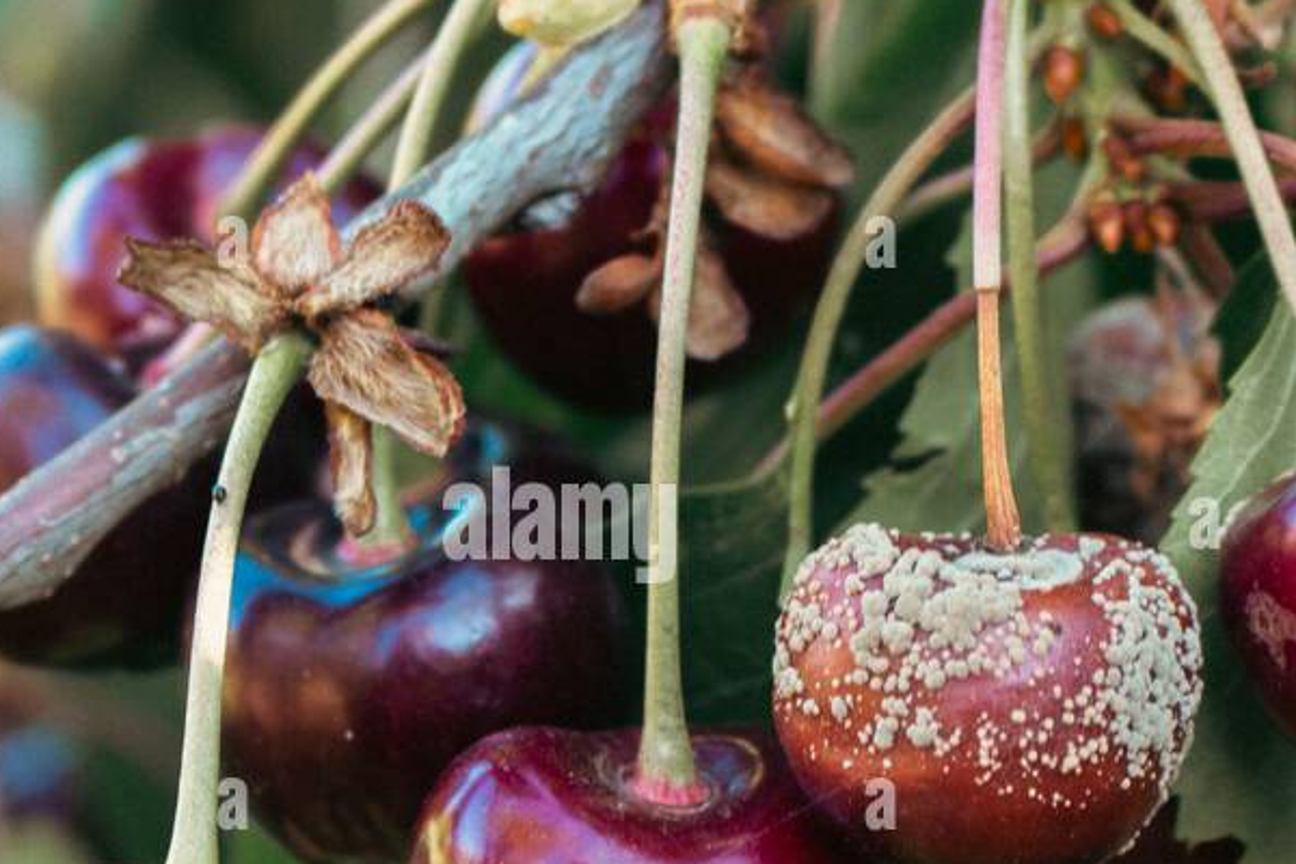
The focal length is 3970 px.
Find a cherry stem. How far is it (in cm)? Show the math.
Pixel: (668, 417)
Edges: (655, 800), (696, 20)
Span in the image = √((696 - 655)² + (800 - 20)²) = 781 px
Real span ≈ 4.0 cm
Distance = focal length × real span / span in the image = 3970 × 4.0 / 781 = 20.3 cm
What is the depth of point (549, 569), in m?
0.22
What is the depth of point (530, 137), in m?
0.22
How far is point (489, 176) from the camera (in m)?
0.22
